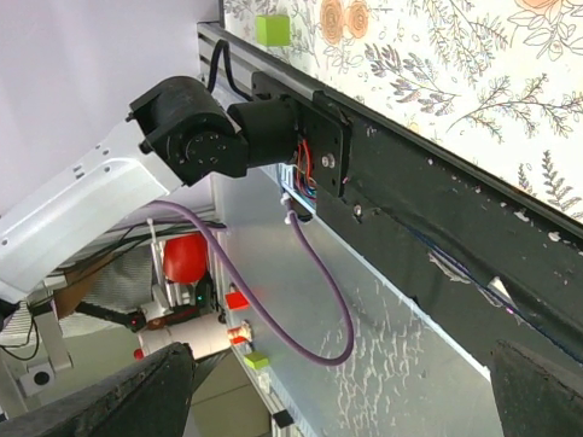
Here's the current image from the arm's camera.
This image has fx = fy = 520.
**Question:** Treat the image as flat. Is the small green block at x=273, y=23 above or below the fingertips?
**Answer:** above

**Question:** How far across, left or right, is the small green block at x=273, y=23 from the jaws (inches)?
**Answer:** left: 2.7

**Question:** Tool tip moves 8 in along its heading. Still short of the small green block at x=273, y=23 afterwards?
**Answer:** yes

